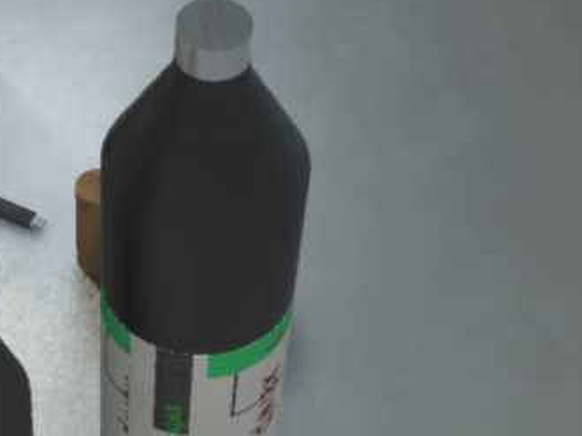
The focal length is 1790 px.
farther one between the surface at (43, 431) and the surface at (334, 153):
surface at (334, 153)
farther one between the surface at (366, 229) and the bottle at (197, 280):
surface at (366, 229)
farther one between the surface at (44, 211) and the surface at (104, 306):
surface at (44, 211)
